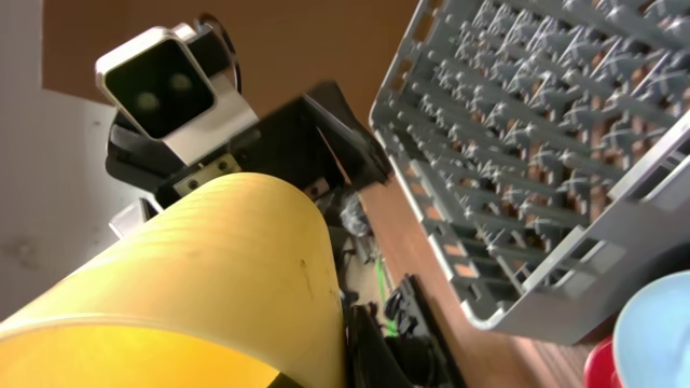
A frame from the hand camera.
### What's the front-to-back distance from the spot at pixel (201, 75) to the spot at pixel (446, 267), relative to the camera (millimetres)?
197

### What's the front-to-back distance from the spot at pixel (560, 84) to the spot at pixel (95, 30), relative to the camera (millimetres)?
297

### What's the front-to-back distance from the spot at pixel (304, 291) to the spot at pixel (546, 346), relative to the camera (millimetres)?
285

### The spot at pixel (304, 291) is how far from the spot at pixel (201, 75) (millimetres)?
152

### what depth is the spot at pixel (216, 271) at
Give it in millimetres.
66

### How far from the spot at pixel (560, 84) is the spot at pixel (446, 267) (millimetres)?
250

